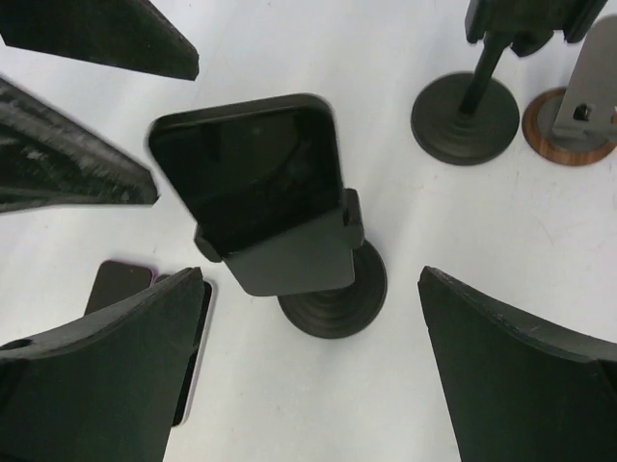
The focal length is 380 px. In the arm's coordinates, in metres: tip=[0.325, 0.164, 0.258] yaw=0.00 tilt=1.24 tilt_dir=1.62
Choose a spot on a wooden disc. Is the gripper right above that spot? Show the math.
Wooden disc: pixel (547, 144)
Spot straight below the gripper: (350, 332)
Error right in the picture ~ 0.212 m
Error up in the picture ~ 0.183 m
Picture right, in the arm's axes = (cos(yaw), sin(yaw)) = (cos(0.00), sin(0.00)) = (1.000, 0.000)
Picture up, in the arm's axes = (-sin(yaw), cos(yaw)) = (0.000, 1.000)
Move = error right * picture right + error up * picture up = 0.212 * (1.000, 0.000) + 0.183 * (0.000, 1.000) = (0.212, 0.183) m
Target = tip + move = (0.325, 0.164) + (0.212, 0.183) = (0.537, 0.347) m
Distance to move = sqrt(0.212**2 + 0.183**2) = 0.280 m
Lined up (within 0.02 m)? 0.280 >= 0.02, so no
